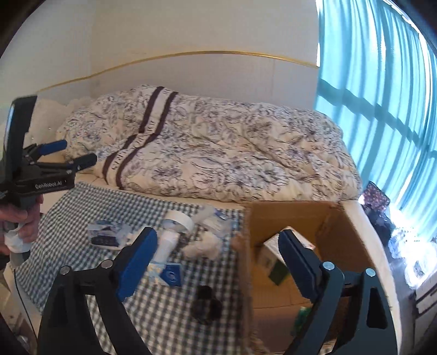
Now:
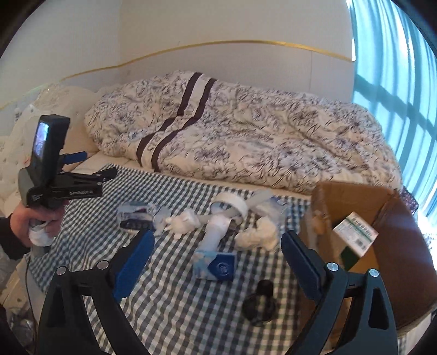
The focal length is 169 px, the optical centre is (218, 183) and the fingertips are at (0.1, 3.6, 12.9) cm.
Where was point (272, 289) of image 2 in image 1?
[214, 293]
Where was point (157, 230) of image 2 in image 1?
[120, 245]
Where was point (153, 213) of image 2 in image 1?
[116, 230]
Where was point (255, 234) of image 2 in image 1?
[199, 247]
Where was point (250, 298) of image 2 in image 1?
[196, 301]
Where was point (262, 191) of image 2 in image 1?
[208, 207]
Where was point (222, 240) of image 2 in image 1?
[174, 252]
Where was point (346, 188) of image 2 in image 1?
[277, 206]
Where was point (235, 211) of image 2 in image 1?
[182, 227]
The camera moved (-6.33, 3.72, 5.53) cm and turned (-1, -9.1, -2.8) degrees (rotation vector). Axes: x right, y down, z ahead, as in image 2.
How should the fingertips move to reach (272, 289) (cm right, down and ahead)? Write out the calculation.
Same point in image 1: (214, 293)
Lens distortion: too large to triangulate
Depth ~ 22.4 cm
Right of the camera ~ 8.8 cm
Down from the camera ~ 17.2 cm
From the fingertips = (right, down, depth) - fingertips = (8.8, 17.2, 22.4) - (0.1, 3.6, 12.9) = (8.7, 13.6, 9.5) cm
Between the fingers? no
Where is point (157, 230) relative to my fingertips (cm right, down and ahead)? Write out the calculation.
Same point in image 1: (120, 245)
Lens distortion: too large to triangulate
Depth ~ 34.0 cm
Right of the camera ~ -13.3 cm
Down from the camera ~ 10.2 cm
From the fingertips = (right, down, depth) - fingertips = (-13.3, 10.2, 34.0) - (0.1, 3.6, 12.9) = (-13.4, 6.6, 21.1) cm
Between the fingers? no
